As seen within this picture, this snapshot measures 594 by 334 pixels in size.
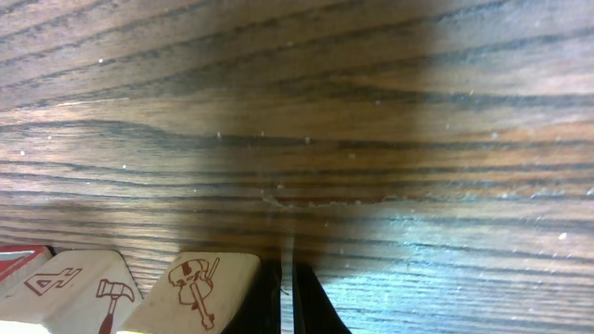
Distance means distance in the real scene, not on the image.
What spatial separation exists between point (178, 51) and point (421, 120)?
0.202ft

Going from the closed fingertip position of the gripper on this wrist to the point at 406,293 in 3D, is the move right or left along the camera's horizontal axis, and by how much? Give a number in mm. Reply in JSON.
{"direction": "right", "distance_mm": 34}

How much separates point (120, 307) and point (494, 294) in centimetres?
12.1

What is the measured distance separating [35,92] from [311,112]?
0.268 feet

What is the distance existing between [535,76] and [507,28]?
1.2cm

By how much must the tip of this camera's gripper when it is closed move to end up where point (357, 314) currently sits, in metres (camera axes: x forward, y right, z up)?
(0.004, 0.021, -0.014)

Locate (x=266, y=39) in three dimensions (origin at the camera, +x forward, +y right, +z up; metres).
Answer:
(0.070, -0.006, 0.029)

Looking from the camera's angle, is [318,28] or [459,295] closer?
[318,28]

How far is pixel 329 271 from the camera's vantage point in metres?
0.094

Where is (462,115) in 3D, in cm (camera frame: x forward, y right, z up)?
(6.8, 3.8, 1.1)

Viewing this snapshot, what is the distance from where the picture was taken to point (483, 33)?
0.201ft

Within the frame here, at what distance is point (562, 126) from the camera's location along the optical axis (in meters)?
0.065

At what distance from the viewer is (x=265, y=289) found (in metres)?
0.073

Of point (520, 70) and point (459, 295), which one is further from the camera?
point (459, 295)

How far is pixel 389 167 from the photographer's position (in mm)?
76

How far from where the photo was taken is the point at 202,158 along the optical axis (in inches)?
3.38

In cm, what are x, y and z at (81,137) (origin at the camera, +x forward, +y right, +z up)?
(9.1, -6.5, 0.9)

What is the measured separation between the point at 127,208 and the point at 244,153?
0.157 feet

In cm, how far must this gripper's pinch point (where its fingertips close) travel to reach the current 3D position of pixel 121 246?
6.3

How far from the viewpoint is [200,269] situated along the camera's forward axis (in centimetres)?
9.2

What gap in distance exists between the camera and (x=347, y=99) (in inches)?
2.82

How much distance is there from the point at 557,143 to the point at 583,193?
0.015m

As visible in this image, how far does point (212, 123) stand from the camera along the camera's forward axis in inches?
3.18
